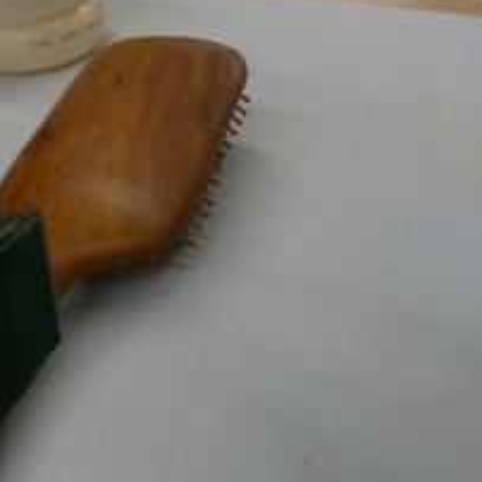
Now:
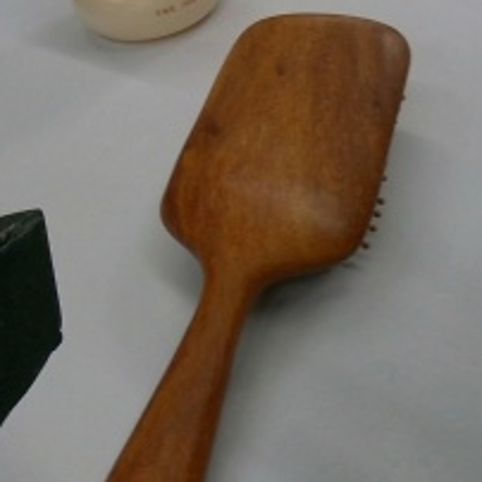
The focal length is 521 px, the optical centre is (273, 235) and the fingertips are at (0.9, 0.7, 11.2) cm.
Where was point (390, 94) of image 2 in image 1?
[220, 103]
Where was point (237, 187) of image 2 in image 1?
[57, 183]
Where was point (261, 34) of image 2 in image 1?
[108, 54]
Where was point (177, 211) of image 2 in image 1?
out of view
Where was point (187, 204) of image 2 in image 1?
[8, 201]
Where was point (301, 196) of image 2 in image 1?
[117, 190]
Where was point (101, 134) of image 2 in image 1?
out of view
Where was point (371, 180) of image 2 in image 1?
[190, 177]
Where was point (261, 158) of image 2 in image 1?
[84, 157]
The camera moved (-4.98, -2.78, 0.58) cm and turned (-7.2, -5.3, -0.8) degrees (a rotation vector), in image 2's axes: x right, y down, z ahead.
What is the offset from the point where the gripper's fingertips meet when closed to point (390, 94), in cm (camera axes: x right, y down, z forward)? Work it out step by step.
Same point in image 1: (220, 103)
Lens distortion: small
With the camera's turn undone = (220, 103) rotated by (7.2, 5.3, 0.8) degrees = (270, 31)
Shift in x = 270 − 390 = -120 px
Pixels from centre = 270 − 273 = -3 px
Depth = (focal length × move right − pixels from centre × move ahead) / shift = (521 × (-4.98) − (-3) × 0.58) / (-120) = (-2594.58 − (-1.74)) / (-120) = -2592.84 / (-120) = 21.6 cm
Right of the camera = (x − centre x) × depth / focal length = (390 − 273) × 21.6 / 521 = 4.9 cm
Down from the camera = (y − centre y) × depth / focal length = (94 − 235) × 21.6 / 521 = -5.8 cm
Offset = (right, down, depth) − fingertips = (4.9, -5.8, 21.6) − (0.9, 0.7, 11.2) = (4.0, -6.5, 10.4) cm
Is that point where the fingertips would close? no
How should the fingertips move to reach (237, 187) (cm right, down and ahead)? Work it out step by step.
Same point in image 1: (57, 183)
Lens distortion: small
With the camera's turn undone = (57, 183) rotated by (7.2, 5.3, 0.8) degrees = (109, 116)
Shift in x = 109 − 237 = -128 px
Pixels from centre = 109 − 273 = -164 px
Depth = (focal length × move right − pixels from centre × move ahead) / shift = (521 × (-4.98) − (-164) × 0.58) / (-128) = (-2594.58 − (-95.12)) / (-128) = -2499.46 / (-128) = 19.5 cm
Right of the camera = (x − centre x) × depth / focal length = (237 − 273) × 19.5 / 521 = -1.3 cm
Down from the camera = (y − centre y) × depth / focal length = (187 − 235) × 19.5 / 521 = -1.8 cm
Offset = (right, down, depth) − fingertips = (-1.3, -1.8, 19.5) − (0.9, 0.7, 11.2) = (-2.2, -2.5, 8.3) cm
Is that point where the fingertips would close? no
